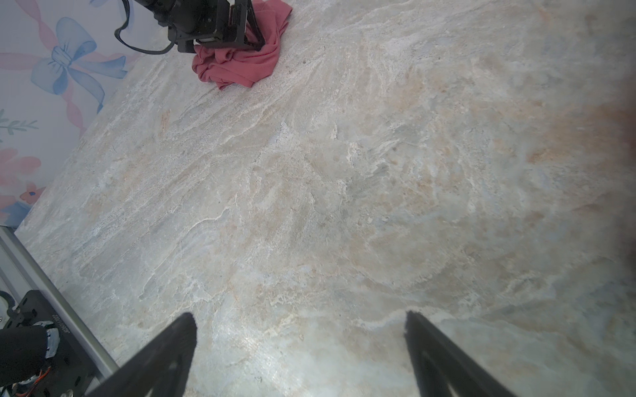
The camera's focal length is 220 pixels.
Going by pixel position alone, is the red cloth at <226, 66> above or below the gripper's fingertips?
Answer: Above.
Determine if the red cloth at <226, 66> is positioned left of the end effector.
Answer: yes
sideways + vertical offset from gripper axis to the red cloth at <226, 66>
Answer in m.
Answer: 0.122 m left; 0.102 m up.
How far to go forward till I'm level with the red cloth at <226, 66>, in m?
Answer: About 0.360 m.
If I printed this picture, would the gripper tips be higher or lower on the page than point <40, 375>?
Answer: Higher.
